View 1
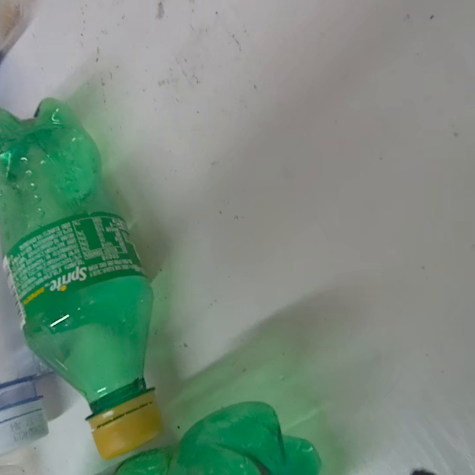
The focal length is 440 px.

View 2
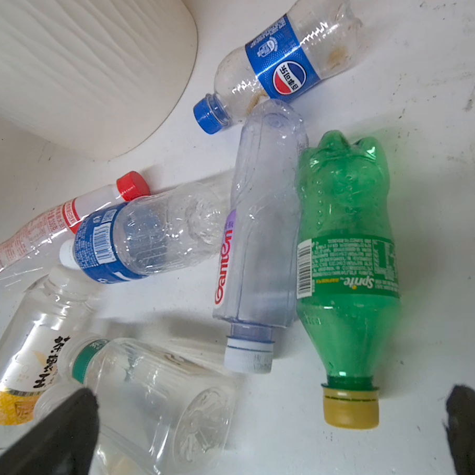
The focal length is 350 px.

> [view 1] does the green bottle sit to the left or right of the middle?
Left.
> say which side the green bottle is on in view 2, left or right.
Right.
